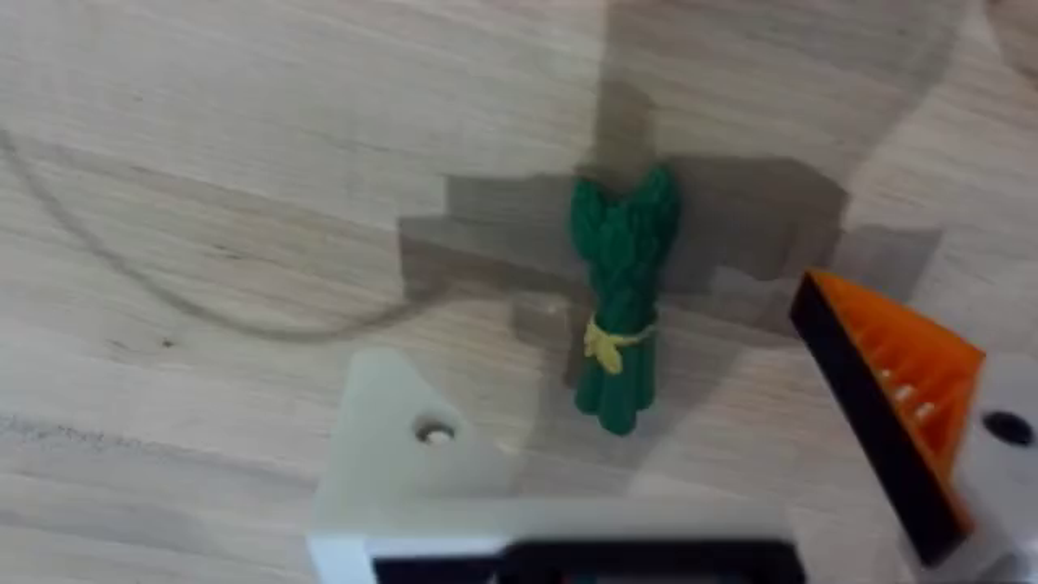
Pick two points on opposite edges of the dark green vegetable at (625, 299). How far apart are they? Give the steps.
Real span ≈ 8.5 cm
Edge pixels: (625, 193), (625, 433)
Apparent span = 433 − 193 = 240 px
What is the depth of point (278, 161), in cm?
18.6
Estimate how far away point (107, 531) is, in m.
0.273
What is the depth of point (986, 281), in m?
0.204
